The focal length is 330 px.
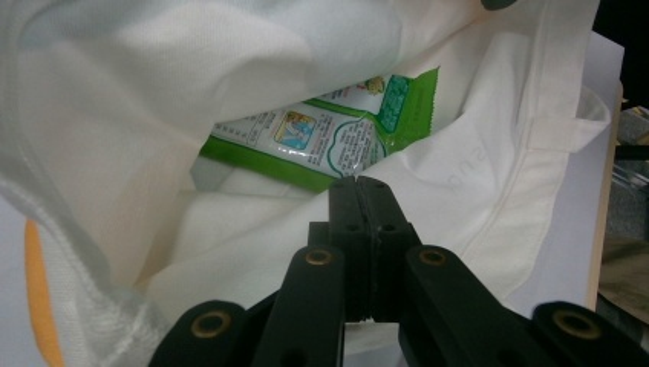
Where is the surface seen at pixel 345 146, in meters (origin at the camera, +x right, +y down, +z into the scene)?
(0.012, -0.023, 0.202)

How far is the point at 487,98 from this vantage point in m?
0.216

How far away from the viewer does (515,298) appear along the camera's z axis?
21.4 centimetres

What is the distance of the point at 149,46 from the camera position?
10.9 centimetres

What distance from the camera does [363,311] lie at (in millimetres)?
82

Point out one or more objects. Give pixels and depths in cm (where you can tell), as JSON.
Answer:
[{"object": "green snack packet", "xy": [329, 138], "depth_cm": 20.3}, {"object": "bag", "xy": [496, 153]}]

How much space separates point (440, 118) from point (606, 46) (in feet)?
0.850

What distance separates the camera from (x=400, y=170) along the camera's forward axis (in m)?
0.182

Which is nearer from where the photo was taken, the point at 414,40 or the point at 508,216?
the point at 508,216

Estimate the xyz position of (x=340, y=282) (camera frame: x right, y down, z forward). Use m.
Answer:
(0.003, 0.019, 0.065)

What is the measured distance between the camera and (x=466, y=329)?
2.04 inches

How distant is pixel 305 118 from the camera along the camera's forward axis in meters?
0.208

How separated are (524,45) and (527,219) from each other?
128 mm

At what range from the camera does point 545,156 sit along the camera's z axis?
0.222 m

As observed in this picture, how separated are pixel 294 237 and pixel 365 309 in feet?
0.271

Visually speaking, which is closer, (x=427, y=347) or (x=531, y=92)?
(x=427, y=347)

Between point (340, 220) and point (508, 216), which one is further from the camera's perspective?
point (508, 216)

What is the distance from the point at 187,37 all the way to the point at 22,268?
0.151m
